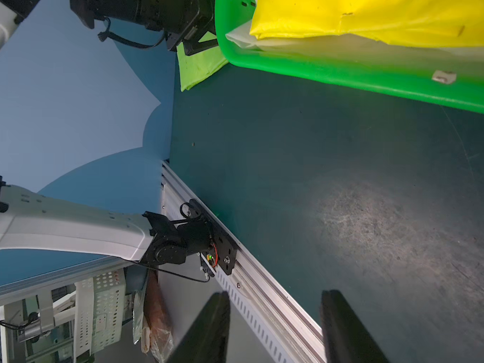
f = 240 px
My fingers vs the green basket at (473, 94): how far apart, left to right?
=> About 105 mm to the right.
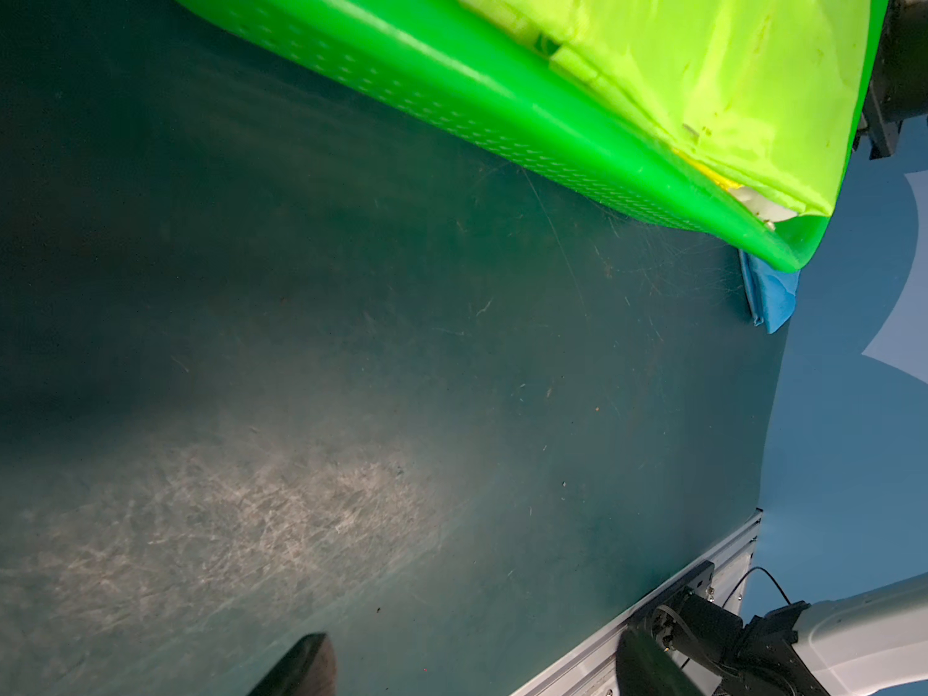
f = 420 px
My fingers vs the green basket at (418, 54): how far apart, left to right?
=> About 10 mm to the left.
